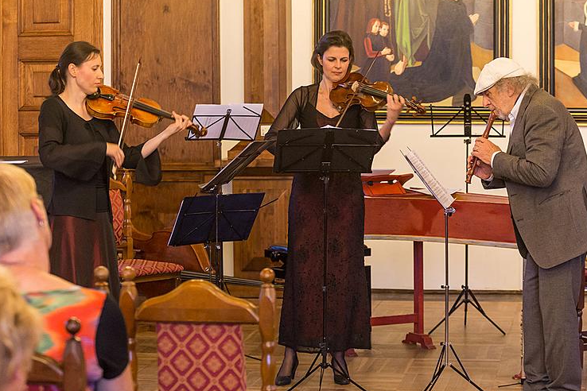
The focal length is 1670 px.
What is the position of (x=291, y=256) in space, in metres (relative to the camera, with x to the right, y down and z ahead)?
(-0.01, 0.32, 8.85)

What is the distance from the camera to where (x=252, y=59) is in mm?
13099

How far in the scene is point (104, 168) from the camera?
23.8ft

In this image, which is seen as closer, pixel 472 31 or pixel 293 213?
pixel 293 213

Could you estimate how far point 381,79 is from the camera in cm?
1417

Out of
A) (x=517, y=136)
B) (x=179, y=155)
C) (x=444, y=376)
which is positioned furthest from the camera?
(x=179, y=155)

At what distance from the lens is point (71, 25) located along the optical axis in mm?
13039

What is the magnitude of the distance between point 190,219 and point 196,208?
8 centimetres

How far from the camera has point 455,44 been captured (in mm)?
14015

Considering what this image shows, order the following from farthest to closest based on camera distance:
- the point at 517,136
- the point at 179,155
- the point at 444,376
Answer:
the point at 179,155
the point at 444,376
the point at 517,136

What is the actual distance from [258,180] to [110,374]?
9312mm

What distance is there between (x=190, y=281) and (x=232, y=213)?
4917 mm

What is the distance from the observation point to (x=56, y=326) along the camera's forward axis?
340cm

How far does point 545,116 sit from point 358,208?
5.41ft

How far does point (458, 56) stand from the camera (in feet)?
45.9

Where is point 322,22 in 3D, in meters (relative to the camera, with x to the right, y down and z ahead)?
(0.25, -1.47, 14.16)

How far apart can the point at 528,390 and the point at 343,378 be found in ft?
4.19

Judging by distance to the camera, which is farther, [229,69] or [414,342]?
[229,69]

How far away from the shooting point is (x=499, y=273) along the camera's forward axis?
1413 centimetres

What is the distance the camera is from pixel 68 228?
23.5ft

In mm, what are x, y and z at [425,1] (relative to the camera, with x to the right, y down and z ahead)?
(1106, -1627, 14044)

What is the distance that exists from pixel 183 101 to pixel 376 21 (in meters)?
2.09

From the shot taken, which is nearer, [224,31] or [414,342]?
[414,342]
